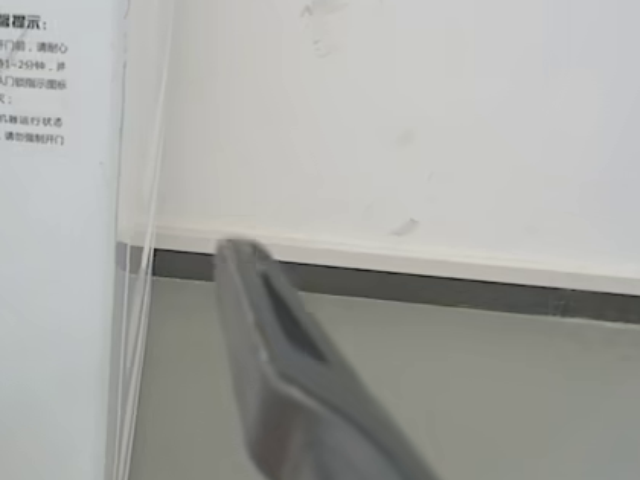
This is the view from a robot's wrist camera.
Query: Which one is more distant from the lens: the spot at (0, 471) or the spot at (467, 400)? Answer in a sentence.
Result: Of the spot at (0, 471) and the spot at (467, 400), the one with the larger depth is the spot at (467, 400).
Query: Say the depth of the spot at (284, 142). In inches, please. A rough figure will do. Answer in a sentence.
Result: The depth of the spot at (284, 142) is 36 inches.
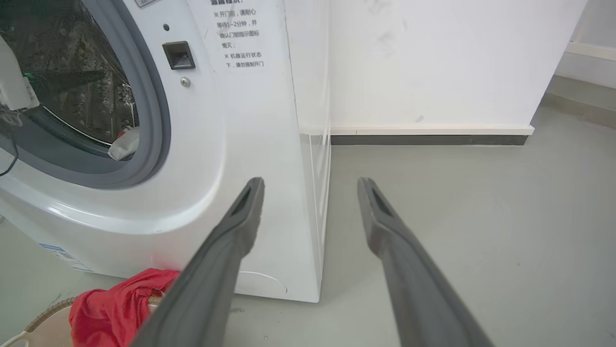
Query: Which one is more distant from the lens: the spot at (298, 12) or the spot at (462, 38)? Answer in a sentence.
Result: Of the spot at (298, 12) and the spot at (462, 38), the one with the larger depth is the spot at (462, 38).
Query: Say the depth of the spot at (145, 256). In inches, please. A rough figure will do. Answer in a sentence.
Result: The depth of the spot at (145, 256) is 17 inches.
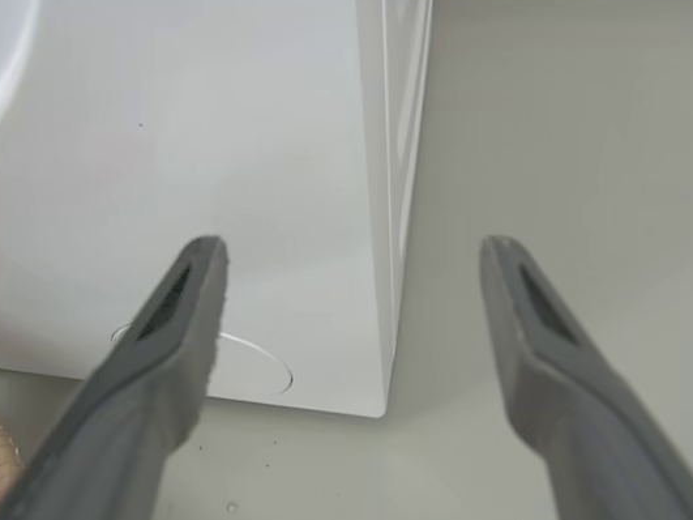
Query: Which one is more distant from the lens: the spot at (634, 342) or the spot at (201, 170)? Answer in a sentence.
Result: Of the spot at (634, 342) and the spot at (201, 170), the one with the larger depth is the spot at (634, 342).
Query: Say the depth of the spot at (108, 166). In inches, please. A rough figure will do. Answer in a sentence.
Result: The depth of the spot at (108, 166) is 10 inches.
